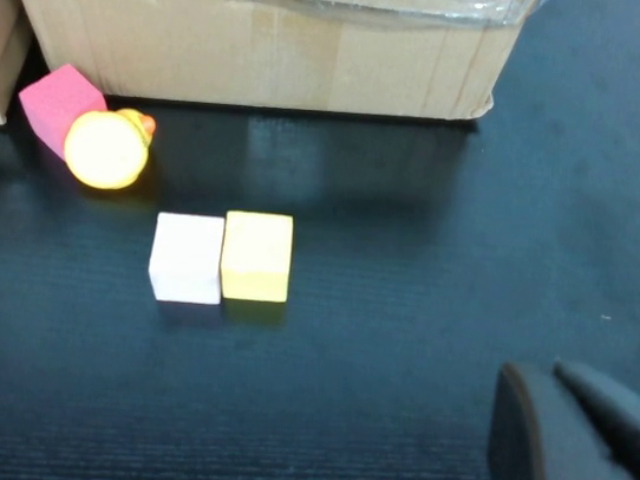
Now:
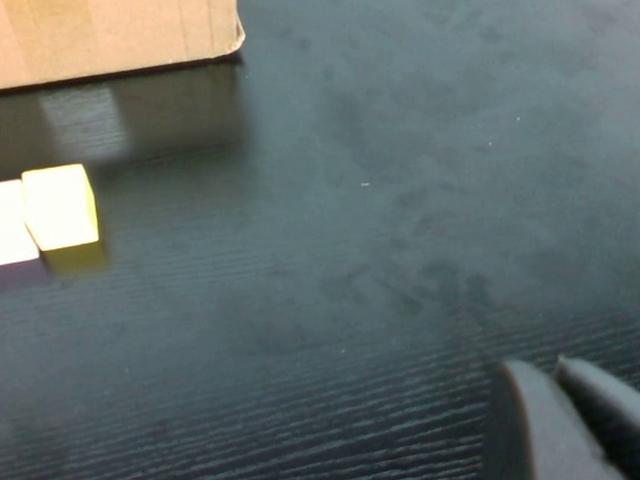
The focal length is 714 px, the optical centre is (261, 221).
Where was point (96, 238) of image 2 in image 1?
[283, 298]
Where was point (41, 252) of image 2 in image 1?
[223, 298]
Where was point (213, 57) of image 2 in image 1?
[448, 119]
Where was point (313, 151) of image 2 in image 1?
[548, 260]
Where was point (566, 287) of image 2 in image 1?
out of view
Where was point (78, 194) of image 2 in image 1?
[281, 250]
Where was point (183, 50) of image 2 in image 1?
[420, 106]
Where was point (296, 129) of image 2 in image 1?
[532, 228]
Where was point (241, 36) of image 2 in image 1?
[489, 103]
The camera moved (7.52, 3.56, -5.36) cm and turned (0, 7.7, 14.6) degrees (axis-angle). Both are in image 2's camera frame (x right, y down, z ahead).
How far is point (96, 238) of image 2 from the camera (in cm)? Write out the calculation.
Match in image 1: (283, 298)
Lens distortion: small
With the camera's turn undone = (283, 298) rotated by (0, -7.7, -14.6) degrees = (207, 302)
Shift in x = 207 - 96 = 111 px
Pixels from centre = 207 - 261 = -54 px
Depth = (focal length * move right - pixels from centre * move ahead) / shift = (714 * 7.52 - (-54) * (-5.36)) / 111 = (5369.28 - 289.44) / 111 = 5079.84 / 111 = 45.8 cm
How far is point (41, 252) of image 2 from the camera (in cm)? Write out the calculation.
Match in image 1: (223, 298)
Lens distortion: small
With the camera's turn undone = (223, 298) rotated by (0, -7.7, -14.6) degrees = (148, 319)
Shift in x = 148 - 41 = 107 px
Pixels from centre = 148 - 261 = -113 px
Depth = (focal length * move right - pixels from centre * move ahead) / shift = (714 * 7.52 - (-113) * (-5.36)) / 107 = (5369.28 - 605.68) / 107 = 4763.6 / 107 = 44.5 cm
